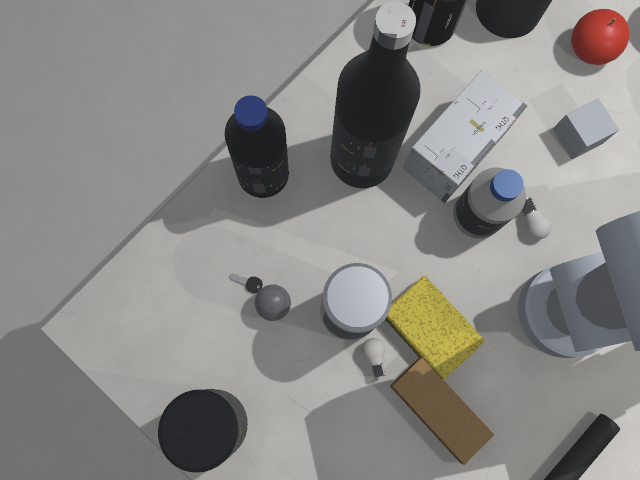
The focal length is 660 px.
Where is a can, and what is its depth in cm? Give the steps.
Position in the image: (202, 429)
Opposite edges: (173, 399), (229, 456)
Span in the image = √((229 - 173)² + (456 - 399)²) = 80 px
Actual span ≈ 7.3 cm
Depth = focal length · actual span / span in the image = 660 · 7.3 / 80 = 60.2 cm
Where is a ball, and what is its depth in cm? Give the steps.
Position in the image: (272, 302)
Opposite edges: (260, 290), (285, 315)
Span in the image = √((285 - 260)² + (315 - 290)²) = 35 px
Actual span ≈ 3.8 cm
Depth = focal length · actual span / span in the image = 660 · 3.8 / 35 = 71.7 cm
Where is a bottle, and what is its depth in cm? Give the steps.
Position in the image: (489, 202)
Opposite edges: (470, 183), (509, 221)
Span in the image = √((509 - 470)² + (221 - 183)²) = 54 px
Actual span ≈ 5.6 cm
Depth = focal length · actual span / span in the image = 660 · 5.6 / 54 = 68.4 cm
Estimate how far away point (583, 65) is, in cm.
81.7
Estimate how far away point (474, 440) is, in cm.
69.5
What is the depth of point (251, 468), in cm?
70.6
